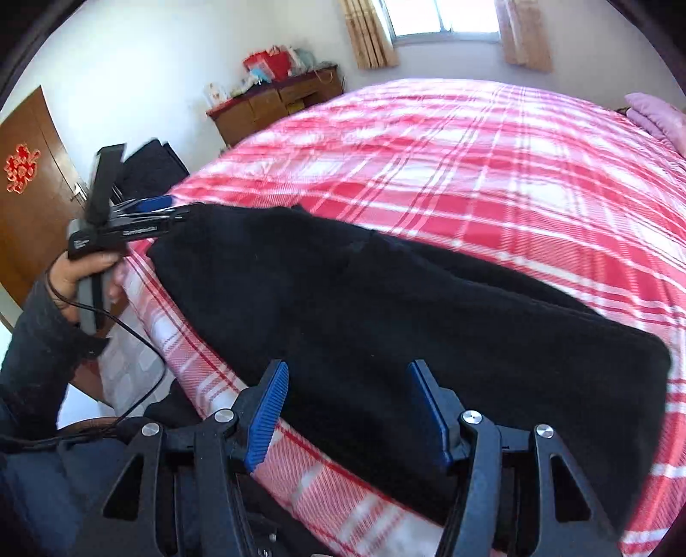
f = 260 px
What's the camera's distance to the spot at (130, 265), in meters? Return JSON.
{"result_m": 0.368}
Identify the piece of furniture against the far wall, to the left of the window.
It is a brown wooden dresser or desk with things on top.
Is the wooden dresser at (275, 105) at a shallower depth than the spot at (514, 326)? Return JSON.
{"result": false}
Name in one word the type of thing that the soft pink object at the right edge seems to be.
Pillow
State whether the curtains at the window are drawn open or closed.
The curtains are drawn open.
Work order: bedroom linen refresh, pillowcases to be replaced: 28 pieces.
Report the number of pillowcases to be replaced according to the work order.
The work order lists 28 pillowcases to be replaced.
